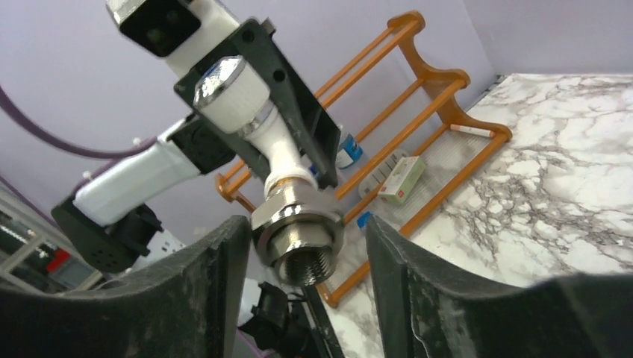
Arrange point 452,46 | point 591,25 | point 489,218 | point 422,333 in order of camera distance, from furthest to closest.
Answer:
1. point 452,46
2. point 591,25
3. point 489,218
4. point 422,333

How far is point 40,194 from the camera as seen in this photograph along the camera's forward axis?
0.673 metres

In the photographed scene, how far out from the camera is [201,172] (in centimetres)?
36.1

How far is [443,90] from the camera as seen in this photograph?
67.5 cm

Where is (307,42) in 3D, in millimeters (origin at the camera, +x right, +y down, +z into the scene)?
(-23, -310, 719)

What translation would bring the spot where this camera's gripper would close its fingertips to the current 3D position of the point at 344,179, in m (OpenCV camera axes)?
(0.059, -0.022, 0.519)

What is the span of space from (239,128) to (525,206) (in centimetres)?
51.4

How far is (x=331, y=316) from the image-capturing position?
2.013 feet

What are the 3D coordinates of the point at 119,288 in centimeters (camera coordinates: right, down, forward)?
(-4.2, 2.3, 6.8)

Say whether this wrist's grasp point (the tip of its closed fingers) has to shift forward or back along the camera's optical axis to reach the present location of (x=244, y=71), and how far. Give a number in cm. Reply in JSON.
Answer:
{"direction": "forward", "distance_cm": 2.5}

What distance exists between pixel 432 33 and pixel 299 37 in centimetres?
33.8

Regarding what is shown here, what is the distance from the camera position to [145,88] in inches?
25.95

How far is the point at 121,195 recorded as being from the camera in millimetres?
394

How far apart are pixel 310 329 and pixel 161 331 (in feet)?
2.012

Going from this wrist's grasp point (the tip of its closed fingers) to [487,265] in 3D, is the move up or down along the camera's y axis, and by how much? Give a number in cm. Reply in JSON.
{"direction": "down", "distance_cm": 11.0}

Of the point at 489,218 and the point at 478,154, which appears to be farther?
the point at 478,154

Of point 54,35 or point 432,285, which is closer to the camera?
point 432,285

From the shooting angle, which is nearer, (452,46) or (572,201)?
(572,201)

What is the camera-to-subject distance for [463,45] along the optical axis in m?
0.828

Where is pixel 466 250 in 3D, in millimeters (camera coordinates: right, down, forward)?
(244, 115, 531)

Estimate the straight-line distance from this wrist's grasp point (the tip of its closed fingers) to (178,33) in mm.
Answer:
165

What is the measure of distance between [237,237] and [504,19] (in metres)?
0.848

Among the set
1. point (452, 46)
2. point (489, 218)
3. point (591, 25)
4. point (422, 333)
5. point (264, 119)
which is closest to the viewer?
point (422, 333)

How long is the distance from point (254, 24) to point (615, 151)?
1.897ft

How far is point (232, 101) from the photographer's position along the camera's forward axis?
0.566 ft

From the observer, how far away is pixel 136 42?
0.210 m

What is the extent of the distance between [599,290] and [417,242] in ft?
1.996
